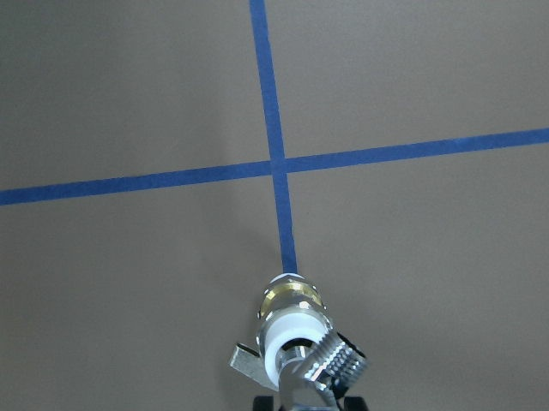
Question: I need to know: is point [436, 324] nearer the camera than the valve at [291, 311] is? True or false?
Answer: False

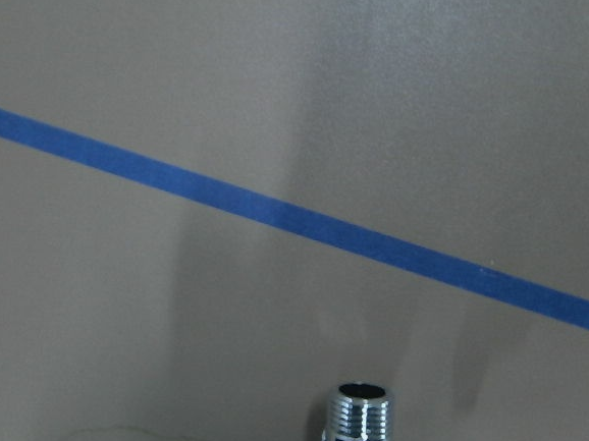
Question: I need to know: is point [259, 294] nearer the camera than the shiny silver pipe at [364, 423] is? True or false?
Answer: False

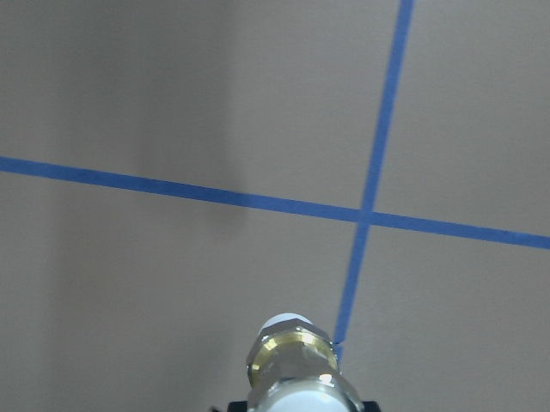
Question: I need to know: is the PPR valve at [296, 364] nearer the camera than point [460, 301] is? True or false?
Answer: True

